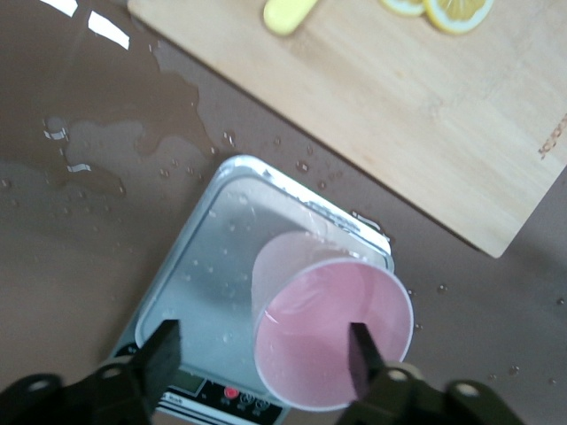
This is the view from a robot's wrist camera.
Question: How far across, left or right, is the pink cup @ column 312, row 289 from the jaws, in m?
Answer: Right by 0.028 m.

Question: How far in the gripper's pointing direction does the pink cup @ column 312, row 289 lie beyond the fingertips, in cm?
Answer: 7.0 cm.

